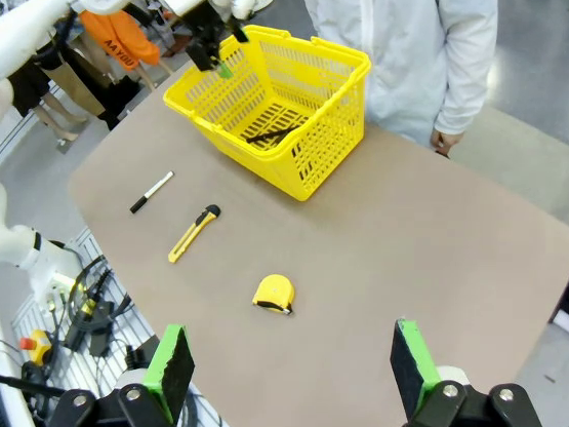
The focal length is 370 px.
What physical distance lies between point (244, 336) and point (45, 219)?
8.501ft

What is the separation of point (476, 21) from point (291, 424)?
0.73 meters

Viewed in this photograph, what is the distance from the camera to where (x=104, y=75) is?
254.7 cm

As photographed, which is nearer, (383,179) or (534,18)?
(383,179)

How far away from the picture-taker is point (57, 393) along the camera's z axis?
2.119 feet

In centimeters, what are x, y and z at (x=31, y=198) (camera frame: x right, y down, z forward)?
(-220.6, -12.7, 272.3)

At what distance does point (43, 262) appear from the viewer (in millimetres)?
879

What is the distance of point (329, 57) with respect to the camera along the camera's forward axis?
630mm

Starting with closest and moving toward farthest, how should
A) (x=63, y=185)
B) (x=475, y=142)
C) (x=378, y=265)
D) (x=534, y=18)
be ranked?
1. (x=378, y=265)
2. (x=475, y=142)
3. (x=534, y=18)
4. (x=63, y=185)

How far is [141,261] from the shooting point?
2.464ft

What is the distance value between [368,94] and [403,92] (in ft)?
0.24

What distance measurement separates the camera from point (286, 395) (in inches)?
20.47

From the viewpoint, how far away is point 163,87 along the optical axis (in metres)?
1.10

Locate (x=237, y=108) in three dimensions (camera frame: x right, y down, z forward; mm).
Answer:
(-108, -239, 823)

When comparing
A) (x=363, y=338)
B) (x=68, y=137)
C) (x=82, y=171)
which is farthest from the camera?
(x=68, y=137)

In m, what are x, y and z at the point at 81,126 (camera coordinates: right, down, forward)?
(-1.853, -0.783, 2.992)

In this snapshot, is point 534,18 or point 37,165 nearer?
point 534,18

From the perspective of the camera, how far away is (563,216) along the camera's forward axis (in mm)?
1345

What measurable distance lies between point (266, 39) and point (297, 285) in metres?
0.51

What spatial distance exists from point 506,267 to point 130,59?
270.5 centimetres

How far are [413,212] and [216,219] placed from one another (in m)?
0.38

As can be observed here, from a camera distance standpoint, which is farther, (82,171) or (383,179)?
(82,171)

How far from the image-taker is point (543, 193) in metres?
1.43
